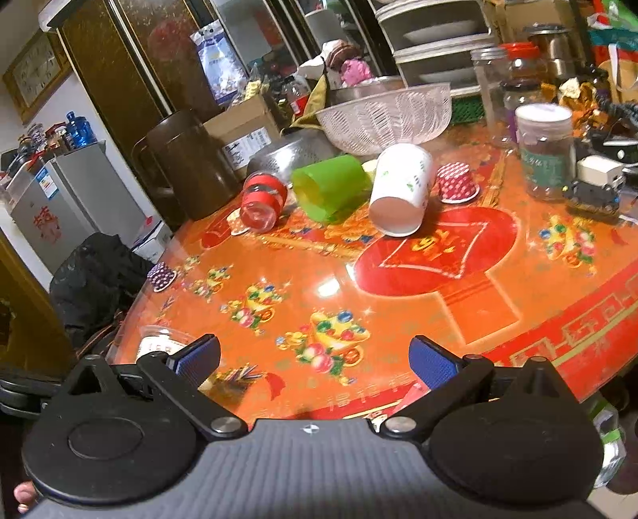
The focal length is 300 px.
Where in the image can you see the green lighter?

The camera can't see the green lighter from here.

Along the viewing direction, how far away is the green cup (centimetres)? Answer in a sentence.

From the viewpoint of this photo, the green cup is 33.2 cm away.

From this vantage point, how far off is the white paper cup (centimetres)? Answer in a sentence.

The white paper cup sits 24.7 cm from the camera.

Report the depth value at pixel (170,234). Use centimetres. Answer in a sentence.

The range from the camera to pixel (170,234) is 131.2 cm.

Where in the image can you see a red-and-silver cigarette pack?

I can't see the red-and-silver cigarette pack here.

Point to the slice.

The camera can't see the slice from here.

